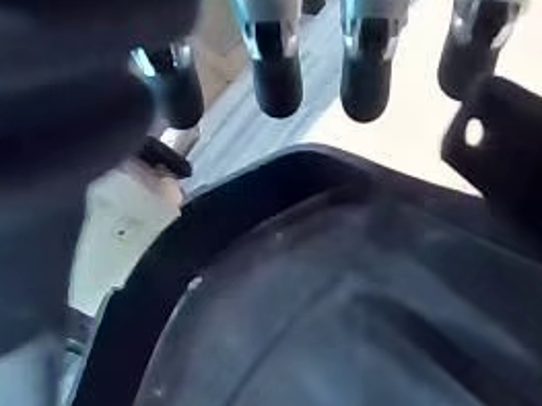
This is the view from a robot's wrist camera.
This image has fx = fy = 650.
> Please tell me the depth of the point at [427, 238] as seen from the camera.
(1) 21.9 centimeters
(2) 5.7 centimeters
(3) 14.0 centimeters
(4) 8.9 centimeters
(3)
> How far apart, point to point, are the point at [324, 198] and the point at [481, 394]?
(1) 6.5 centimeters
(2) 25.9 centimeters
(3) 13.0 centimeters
(1)
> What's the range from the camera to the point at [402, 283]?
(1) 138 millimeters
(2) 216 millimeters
(1)
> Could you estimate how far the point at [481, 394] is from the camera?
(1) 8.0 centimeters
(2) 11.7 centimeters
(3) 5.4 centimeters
(2)
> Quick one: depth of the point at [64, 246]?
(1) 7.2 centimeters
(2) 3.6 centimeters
(1)
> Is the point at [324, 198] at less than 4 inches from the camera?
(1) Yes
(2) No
(2)
